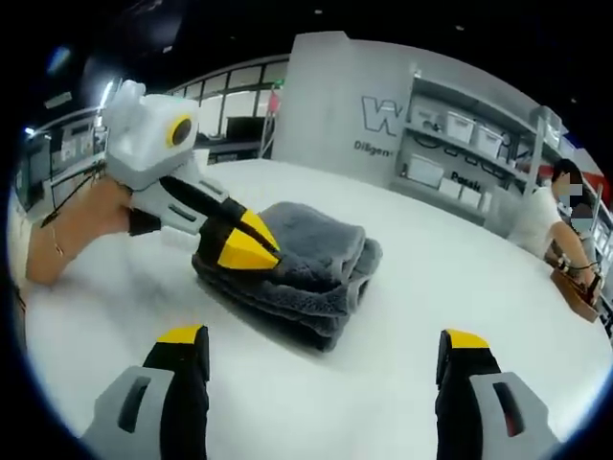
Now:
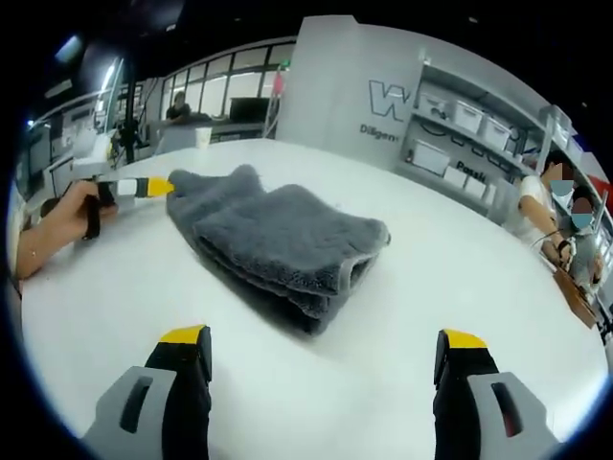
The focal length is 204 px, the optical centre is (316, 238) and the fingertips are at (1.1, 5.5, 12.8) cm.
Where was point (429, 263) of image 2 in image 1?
[426, 275]
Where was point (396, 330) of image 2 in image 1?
[396, 341]
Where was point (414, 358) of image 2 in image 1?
[414, 368]
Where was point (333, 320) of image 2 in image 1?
[341, 336]
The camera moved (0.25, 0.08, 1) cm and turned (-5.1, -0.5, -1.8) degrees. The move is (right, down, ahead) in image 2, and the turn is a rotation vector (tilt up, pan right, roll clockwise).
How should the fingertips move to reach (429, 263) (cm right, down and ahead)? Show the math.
Match in image 1: (426, 275)
Lens distortion: too large to triangulate
Depth ≈ 28.6 cm
Right of the camera ≈ 17.8 cm
Down from the camera ≈ 3.9 cm
Offset = (right, down, depth) − fingertips = (17.8, 3.9, 28.6) − (1.1, 5.5, 12.8) = (16.7, -1.6, 15.8) cm
Between the fingers? no
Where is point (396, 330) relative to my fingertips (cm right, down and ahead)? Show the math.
Match in image 1: (396, 341)
Lens distortion: too large to triangulate
Depth ≈ 17.0 cm
Right of the camera ≈ 7.6 cm
Down from the camera ≈ 8.7 cm
Offset = (right, down, depth) − fingertips = (7.6, 8.7, 17.0) − (1.1, 5.5, 12.8) = (6.5, 3.2, 4.2) cm
Between the fingers? no
